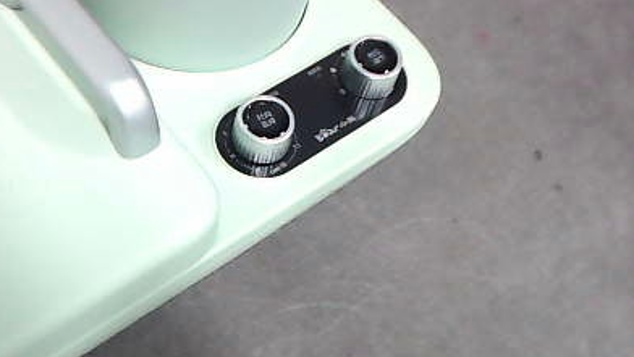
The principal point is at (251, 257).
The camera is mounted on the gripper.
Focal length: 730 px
Can you work out the 3D position of the knob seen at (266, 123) relative to the camera? Please use x forward, y right, z down and give the numbers in centimetres.
=> (39.7, 0.8, -7.3)
